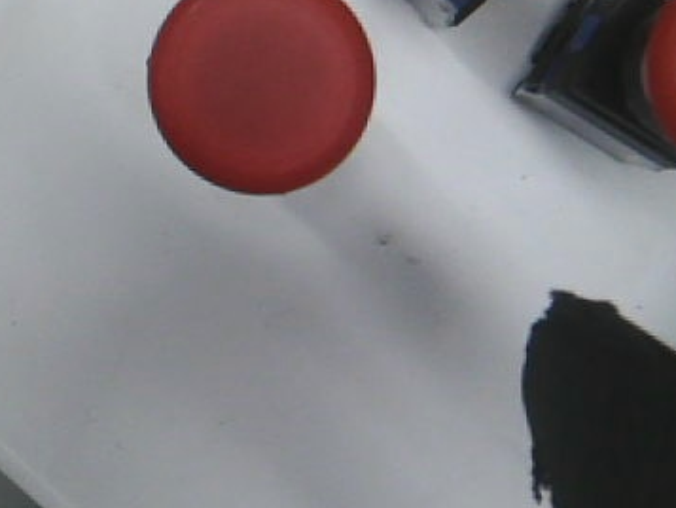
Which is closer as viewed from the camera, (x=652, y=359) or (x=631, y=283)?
(x=652, y=359)

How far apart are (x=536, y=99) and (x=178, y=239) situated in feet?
0.30

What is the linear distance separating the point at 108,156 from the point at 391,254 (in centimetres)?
7.4

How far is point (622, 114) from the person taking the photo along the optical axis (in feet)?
0.64

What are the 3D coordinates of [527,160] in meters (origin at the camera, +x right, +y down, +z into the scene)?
(0.046, -0.023, 0.233)

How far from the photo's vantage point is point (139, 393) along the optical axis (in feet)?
0.76

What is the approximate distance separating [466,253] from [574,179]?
0.03 metres

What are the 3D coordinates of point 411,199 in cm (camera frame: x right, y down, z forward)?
(1.8, -1.3, 23.1)

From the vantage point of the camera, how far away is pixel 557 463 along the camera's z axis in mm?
118

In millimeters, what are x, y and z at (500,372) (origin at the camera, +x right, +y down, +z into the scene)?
(40, 29, 239)

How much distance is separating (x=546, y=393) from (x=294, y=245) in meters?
0.12

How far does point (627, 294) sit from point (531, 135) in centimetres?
4.6

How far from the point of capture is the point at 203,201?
0.23m

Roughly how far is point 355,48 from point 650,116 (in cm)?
5.9

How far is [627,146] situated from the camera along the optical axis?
21.0 centimetres

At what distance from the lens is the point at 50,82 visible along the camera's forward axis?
0.716 feet

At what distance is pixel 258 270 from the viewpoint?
0.23 metres

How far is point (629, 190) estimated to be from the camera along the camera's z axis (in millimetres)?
237

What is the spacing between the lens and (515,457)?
0.24 m

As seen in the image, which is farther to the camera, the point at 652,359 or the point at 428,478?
the point at 428,478
